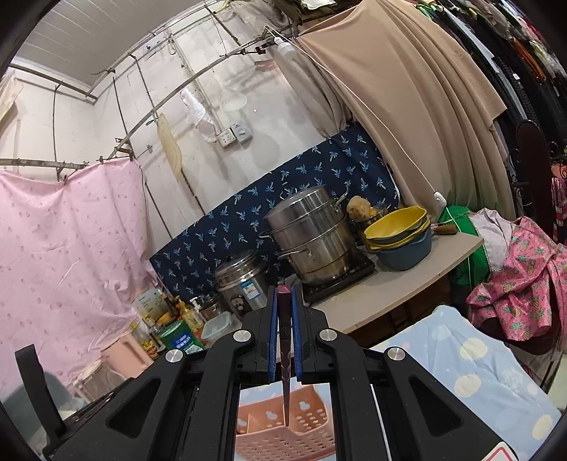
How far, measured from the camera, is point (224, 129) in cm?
110.6

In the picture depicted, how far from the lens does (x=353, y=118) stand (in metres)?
0.982

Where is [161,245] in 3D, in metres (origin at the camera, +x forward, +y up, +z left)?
(1.257, -0.048, 0.797)

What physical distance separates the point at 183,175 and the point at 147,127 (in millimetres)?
478

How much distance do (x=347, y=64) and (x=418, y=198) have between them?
741 millimetres

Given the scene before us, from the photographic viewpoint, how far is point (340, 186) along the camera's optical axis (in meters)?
1.035

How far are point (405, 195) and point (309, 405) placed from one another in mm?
940

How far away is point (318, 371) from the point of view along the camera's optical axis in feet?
0.209

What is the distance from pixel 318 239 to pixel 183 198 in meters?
0.901

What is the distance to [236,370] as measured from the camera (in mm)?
66

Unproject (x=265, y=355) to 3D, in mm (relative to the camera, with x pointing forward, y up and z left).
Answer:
(73, -43, 7)

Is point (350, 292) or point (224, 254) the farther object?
point (224, 254)

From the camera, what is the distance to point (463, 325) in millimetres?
328

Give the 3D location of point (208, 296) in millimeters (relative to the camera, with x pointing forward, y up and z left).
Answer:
(1100, -311, 406)

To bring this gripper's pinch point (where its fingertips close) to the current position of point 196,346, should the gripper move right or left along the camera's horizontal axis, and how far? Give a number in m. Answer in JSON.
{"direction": "left", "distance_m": 0.322}

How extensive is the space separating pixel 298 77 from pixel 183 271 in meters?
1.272

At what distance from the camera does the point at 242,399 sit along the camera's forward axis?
45.3 centimetres

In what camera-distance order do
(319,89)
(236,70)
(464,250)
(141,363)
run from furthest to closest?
(236,70) → (319,89) → (141,363) → (464,250)

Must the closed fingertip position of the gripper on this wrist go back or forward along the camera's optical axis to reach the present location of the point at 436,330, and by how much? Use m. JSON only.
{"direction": "forward", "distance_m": 0.236}

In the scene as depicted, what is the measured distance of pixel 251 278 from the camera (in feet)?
2.844

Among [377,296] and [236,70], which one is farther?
[236,70]

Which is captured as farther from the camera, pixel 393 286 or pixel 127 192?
pixel 127 192

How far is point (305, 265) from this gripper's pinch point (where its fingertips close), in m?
0.636

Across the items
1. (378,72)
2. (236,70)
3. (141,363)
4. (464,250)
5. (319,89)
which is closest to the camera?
(464,250)

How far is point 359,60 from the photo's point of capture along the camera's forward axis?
0.761 m

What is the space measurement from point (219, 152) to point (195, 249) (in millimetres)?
569

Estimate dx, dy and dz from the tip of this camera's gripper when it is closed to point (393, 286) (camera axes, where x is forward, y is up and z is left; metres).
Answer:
(0.461, -0.108, -0.325)
